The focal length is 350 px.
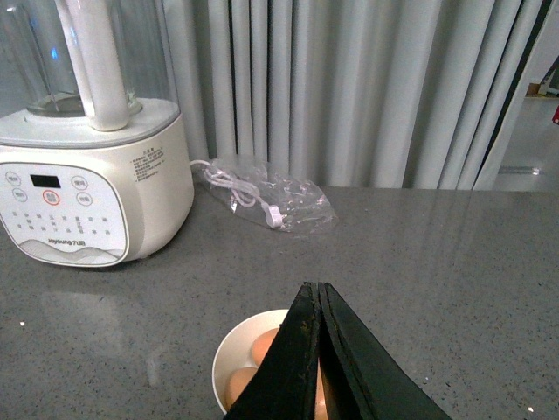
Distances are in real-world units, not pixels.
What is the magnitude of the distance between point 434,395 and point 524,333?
0.457ft

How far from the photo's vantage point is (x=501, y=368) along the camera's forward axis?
32.7 centimetres

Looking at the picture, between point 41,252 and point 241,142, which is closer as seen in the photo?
point 41,252

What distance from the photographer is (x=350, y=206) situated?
59.7 cm

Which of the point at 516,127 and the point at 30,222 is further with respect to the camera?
the point at 516,127

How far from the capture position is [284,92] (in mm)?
564

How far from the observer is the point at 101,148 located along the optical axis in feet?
1.142

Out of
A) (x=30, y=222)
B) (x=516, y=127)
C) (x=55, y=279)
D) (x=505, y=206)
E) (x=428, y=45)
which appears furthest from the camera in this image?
(x=516, y=127)

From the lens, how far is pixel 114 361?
328mm

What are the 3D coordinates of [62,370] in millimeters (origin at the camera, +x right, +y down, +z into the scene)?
(-201, 144, 318)

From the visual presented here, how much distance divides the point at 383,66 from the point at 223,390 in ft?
1.755

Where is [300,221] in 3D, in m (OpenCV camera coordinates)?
(0.031, 0.010, 0.518)

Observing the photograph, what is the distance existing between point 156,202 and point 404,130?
0.436m

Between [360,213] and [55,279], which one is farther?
[360,213]

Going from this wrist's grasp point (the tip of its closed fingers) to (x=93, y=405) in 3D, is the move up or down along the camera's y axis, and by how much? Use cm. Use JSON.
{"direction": "down", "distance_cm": 13.9}

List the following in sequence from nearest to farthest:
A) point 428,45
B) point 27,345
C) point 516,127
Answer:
point 27,345
point 428,45
point 516,127

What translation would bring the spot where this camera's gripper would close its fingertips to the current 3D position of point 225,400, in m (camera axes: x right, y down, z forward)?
(-0.049, 0.118, 0.162)

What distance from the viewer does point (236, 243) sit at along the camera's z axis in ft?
1.622

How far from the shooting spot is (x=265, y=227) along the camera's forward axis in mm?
530

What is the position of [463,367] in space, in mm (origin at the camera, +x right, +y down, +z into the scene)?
(174, 145, 327)

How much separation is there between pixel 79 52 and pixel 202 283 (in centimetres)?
27.4

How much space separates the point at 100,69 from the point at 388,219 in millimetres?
441

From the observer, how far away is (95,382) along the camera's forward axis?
12.16 inches

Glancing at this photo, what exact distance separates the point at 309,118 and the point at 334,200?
5.86 inches

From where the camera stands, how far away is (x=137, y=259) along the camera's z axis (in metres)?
0.458

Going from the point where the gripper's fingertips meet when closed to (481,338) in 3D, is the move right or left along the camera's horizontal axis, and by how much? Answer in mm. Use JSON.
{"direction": "right", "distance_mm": 201}

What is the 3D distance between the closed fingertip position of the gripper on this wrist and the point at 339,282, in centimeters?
34.1
